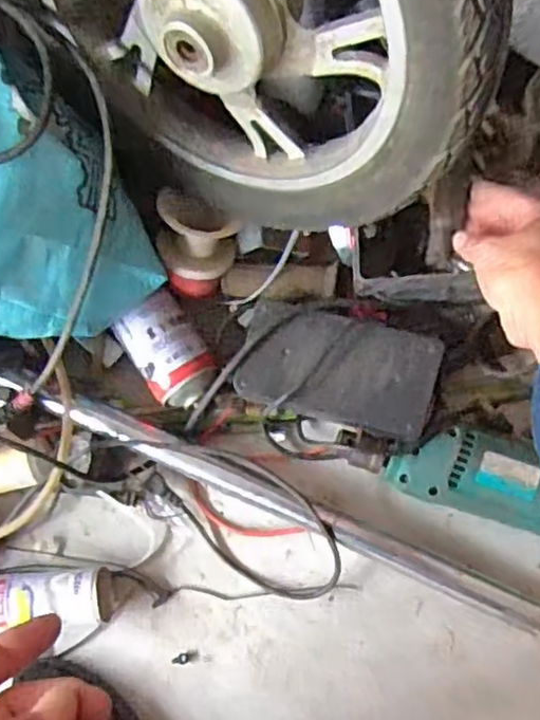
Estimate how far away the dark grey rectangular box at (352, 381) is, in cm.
58.9
